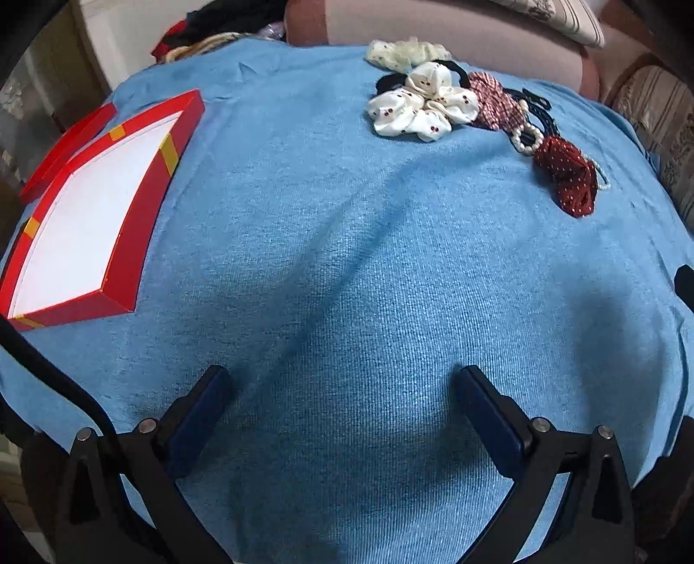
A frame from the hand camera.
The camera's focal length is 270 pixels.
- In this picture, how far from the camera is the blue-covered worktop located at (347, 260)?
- 12.9cm
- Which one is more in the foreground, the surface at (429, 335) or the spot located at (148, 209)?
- The surface at (429, 335)
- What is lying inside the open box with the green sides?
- The box's sides are red, not green, and it looks empty.
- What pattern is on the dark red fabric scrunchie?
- Small white dots
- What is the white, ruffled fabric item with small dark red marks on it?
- It is a hair scrunchie.
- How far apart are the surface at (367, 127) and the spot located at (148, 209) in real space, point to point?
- 18.1cm
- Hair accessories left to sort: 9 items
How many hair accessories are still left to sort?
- There are 9 items left to sort.
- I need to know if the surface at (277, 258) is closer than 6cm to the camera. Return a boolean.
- False
